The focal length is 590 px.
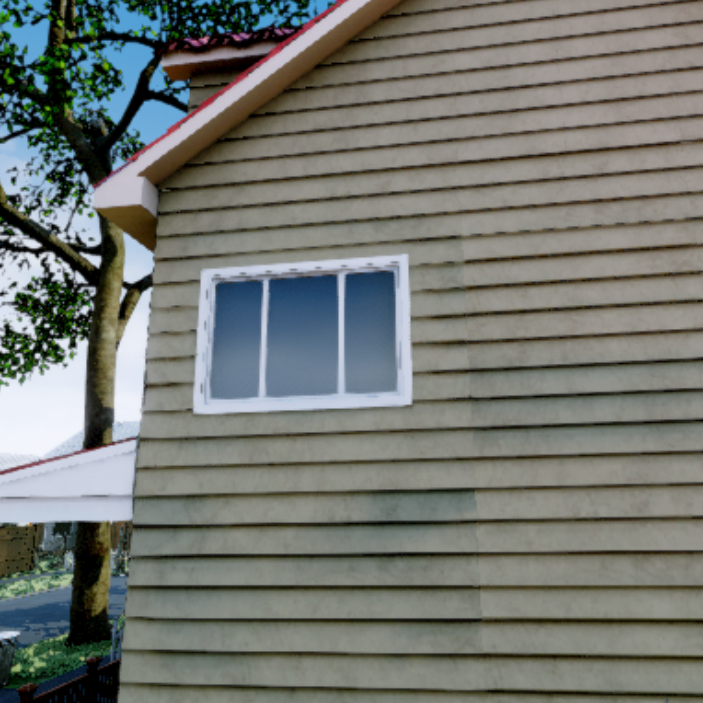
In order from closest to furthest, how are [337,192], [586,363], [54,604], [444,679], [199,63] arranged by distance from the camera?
[444,679] < [586,363] < [337,192] < [199,63] < [54,604]

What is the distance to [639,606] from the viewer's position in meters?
4.33

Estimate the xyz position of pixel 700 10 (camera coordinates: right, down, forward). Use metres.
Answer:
(3.32, -3.25, 5.36)

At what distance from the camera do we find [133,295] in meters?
18.6

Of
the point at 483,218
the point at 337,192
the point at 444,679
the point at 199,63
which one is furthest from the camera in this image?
the point at 199,63

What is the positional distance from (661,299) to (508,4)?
3.36 meters

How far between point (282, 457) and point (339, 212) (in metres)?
2.35

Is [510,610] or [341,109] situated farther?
[341,109]

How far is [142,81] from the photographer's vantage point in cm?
1820

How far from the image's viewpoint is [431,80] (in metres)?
5.78

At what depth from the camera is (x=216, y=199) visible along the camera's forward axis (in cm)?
596

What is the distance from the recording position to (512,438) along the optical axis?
15.8ft

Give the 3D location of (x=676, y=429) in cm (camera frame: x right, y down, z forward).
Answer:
(262, 63, 457)

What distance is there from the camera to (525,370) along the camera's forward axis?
16.2 ft

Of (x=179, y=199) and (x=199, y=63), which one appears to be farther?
(x=199, y=63)

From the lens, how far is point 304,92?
6049 millimetres

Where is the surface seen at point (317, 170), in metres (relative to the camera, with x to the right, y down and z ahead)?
(-0.32, -1.77, 5.80)

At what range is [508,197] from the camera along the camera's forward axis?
210 inches

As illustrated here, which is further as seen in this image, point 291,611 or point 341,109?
point 341,109

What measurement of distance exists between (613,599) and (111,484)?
4.37 m

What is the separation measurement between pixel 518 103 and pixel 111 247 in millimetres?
14877

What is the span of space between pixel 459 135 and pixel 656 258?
84.3 inches

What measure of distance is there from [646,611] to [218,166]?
5.53 metres
